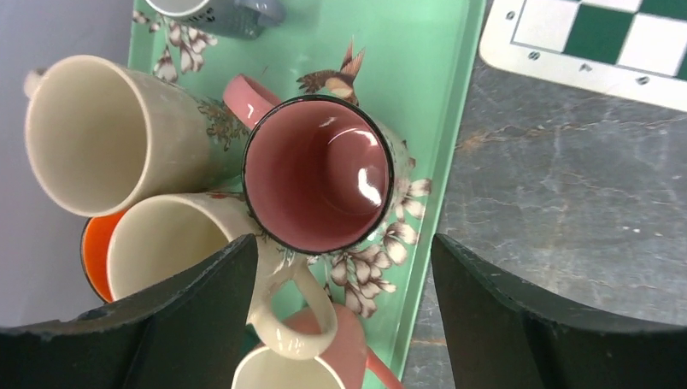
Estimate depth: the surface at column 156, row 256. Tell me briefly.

236 millimetres from the camera.

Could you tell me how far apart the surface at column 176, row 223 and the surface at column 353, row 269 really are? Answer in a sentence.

I'd say 152 millimetres.

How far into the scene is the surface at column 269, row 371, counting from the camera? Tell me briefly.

Maybe 243 millimetres.

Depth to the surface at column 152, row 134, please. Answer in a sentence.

I'd say 200 millimetres.

